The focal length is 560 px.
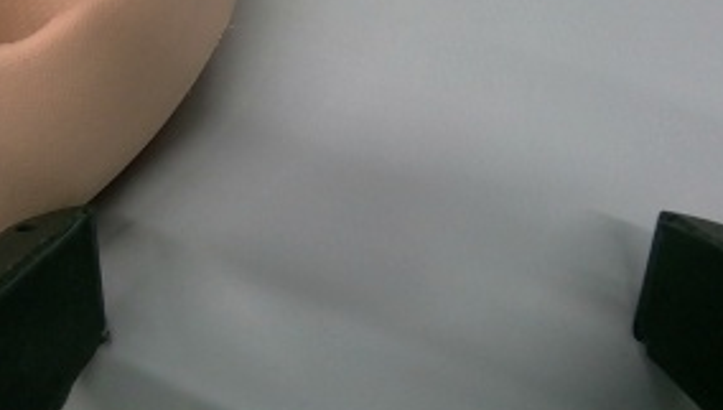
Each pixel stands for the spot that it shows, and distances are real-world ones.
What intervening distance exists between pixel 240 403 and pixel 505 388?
0.047 metres

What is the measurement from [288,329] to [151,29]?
59 mm

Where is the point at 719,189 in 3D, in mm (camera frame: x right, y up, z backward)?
(73, 3, -120)

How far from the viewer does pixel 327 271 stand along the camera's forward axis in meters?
0.108

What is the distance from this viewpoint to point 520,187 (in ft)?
0.385

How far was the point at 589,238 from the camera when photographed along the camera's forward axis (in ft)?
0.375

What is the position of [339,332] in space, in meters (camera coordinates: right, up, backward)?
(-0.004, -0.024, -0.104)

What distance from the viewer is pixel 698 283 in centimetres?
7.9

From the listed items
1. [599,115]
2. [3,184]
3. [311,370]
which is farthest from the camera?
[599,115]

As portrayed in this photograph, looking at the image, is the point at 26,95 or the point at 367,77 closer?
the point at 26,95

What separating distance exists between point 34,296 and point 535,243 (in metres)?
0.088

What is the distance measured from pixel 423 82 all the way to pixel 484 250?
0.041 metres

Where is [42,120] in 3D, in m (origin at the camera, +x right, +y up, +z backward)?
(-0.051, 0.013, -0.083)

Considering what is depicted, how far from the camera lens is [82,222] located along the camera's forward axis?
0.078 metres

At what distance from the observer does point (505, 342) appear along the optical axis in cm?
10.5

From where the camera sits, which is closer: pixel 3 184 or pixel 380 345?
pixel 3 184

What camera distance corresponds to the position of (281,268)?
0.108 meters

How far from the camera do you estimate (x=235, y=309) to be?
0.104 meters

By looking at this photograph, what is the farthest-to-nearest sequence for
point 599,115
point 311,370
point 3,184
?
point 599,115
point 311,370
point 3,184

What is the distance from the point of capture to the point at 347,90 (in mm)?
124

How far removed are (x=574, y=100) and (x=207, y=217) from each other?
0.275 ft

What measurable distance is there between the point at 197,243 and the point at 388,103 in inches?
2.02

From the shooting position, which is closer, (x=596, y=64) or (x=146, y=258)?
(x=146, y=258)
